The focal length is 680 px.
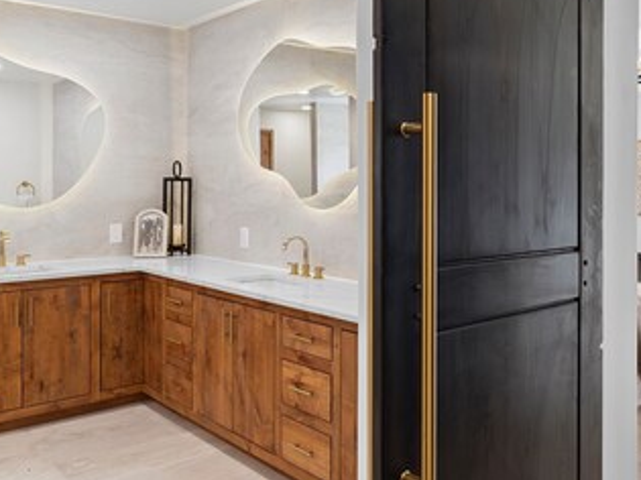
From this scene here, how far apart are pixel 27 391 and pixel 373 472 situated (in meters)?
3.16

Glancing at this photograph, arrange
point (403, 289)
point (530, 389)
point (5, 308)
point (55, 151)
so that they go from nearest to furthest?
point (403, 289) → point (530, 389) → point (5, 308) → point (55, 151)

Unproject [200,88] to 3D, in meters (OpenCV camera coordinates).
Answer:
(-0.85, -1.09, 4.90)

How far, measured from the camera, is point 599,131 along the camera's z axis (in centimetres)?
208

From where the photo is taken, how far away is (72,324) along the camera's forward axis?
4.20 meters

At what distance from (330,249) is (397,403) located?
2.38m

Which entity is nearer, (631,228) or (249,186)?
(631,228)

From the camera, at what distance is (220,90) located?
15.3ft

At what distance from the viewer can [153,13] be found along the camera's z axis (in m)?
4.64

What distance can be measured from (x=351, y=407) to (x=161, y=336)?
1782 mm

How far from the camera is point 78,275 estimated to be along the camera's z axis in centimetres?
417

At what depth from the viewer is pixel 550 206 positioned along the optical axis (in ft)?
6.21

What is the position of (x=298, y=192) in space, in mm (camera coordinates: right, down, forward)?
(-128, -294, 4134)

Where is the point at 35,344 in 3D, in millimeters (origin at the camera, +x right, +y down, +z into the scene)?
(-1637, 599, 4075)

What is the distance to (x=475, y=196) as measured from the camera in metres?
1.66

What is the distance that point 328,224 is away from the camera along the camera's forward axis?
151 inches

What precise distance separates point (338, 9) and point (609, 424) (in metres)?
2.52

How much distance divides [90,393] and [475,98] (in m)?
3.45

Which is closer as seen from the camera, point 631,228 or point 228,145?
point 631,228

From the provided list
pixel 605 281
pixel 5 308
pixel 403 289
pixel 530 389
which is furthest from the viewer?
pixel 5 308

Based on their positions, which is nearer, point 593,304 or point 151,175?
point 593,304

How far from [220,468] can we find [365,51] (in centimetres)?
244

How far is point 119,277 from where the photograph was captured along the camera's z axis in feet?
14.3
